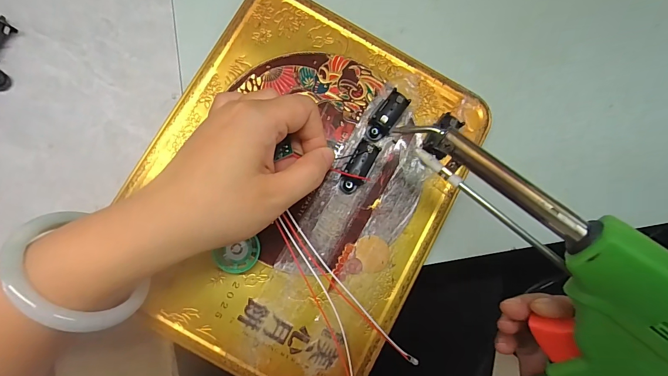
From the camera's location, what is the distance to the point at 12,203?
0.732 ft

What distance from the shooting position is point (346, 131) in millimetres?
231

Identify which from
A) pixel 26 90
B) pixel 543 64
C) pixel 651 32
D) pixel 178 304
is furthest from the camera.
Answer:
pixel 543 64

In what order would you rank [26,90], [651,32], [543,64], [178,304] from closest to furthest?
[178,304] → [26,90] → [651,32] → [543,64]

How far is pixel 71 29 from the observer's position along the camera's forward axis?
238 millimetres

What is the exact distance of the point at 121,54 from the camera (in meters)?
0.24

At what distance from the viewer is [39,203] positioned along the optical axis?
0.738 feet

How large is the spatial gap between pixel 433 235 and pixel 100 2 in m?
0.28

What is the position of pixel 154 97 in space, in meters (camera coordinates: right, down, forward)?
(-0.125, -0.063, 0.237)

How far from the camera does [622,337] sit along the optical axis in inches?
6.01

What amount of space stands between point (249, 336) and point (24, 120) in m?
0.21

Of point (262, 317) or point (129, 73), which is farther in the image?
point (129, 73)

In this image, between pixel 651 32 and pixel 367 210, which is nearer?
pixel 367 210

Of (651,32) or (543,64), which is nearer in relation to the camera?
(651,32)

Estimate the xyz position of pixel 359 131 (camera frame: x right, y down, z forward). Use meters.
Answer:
(0.017, -0.038, 0.231)

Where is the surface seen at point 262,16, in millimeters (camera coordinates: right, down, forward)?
(-50, -119, 236)

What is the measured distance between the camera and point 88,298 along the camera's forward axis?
15.8 cm

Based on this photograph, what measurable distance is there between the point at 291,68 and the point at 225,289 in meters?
0.15

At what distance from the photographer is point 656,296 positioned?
138 mm

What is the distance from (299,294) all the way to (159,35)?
0.672 ft

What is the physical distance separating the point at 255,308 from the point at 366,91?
0.16 meters

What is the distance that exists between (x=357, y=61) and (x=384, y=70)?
0.79 inches

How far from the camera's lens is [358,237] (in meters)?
0.22
